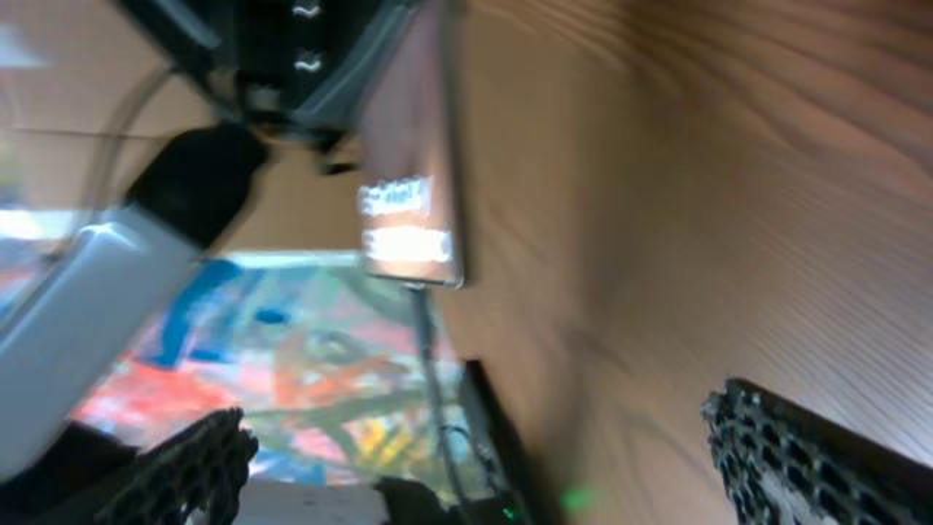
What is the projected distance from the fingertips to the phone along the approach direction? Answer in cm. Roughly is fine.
8 centimetres
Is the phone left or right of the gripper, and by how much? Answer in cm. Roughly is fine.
left by 2 centimetres
